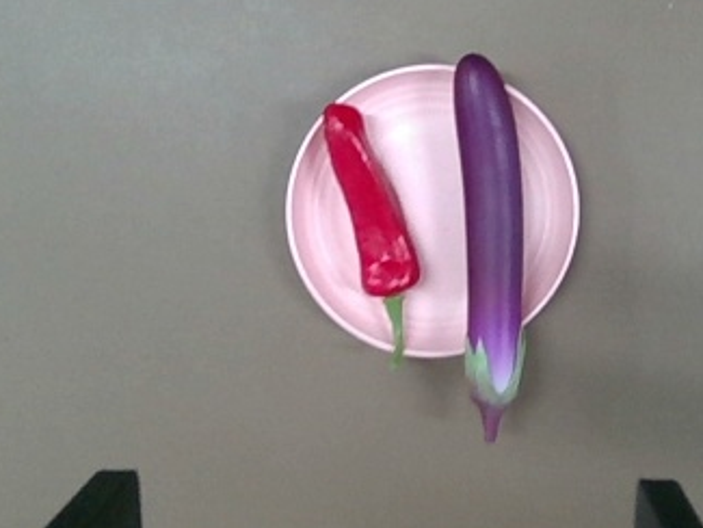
### need width of the purple eggplant
[centimeters] A rough figure will do. Answer in JSON.
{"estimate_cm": 3}

### Compute the depth of the red chili pepper in camera coordinates. [centimeters] A rough figure will do. Answer in JSON.
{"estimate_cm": 55}

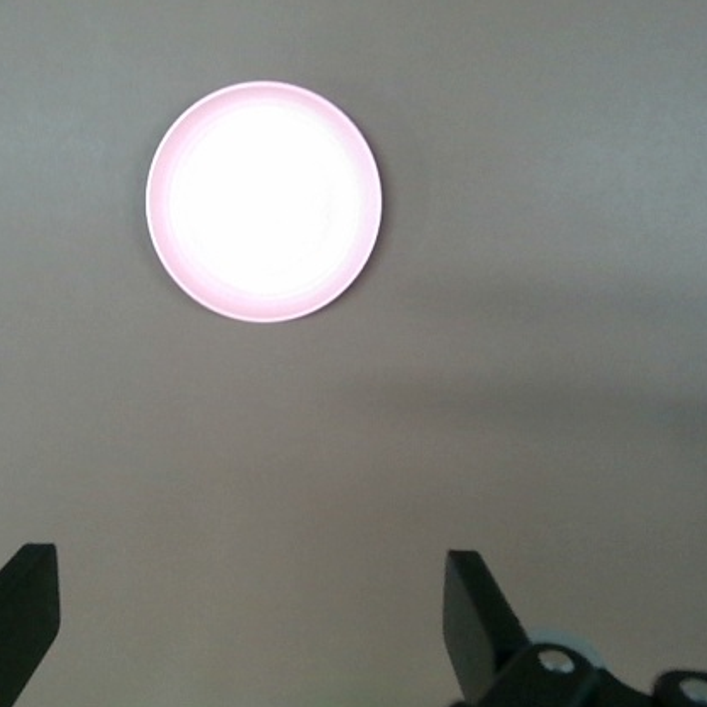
### need width of the round pale pink plate
[centimeters] A rough figure will do. Answer in JSON.
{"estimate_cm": 20}

### Compute the depth of the round pale pink plate in camera coordinates. [centimeters] A rough figure will do. Answer in JSON.
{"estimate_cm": 57}

